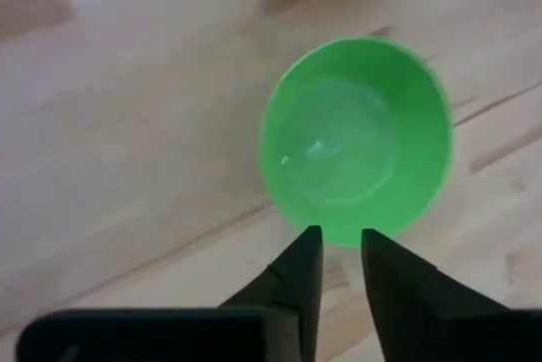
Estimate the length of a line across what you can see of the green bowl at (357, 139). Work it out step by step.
Real size ~ 12.2 cm
Edges: (273, 94), (441, 185)
Apparent size = sqrt((441 - 273)**2 + (185 - 94)**2) = 191 px
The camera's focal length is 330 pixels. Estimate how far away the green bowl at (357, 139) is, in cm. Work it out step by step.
Depth = focal length * real size / apparent size = 330 * 12.2 / 191 = 21.1 cm
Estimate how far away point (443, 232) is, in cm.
27.1
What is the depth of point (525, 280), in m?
0.31
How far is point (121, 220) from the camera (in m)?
0.20
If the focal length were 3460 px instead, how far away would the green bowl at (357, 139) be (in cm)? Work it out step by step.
Depth = focal length * real size / apparent size = 3460 * 12.2 / 191 = 221.0 cm
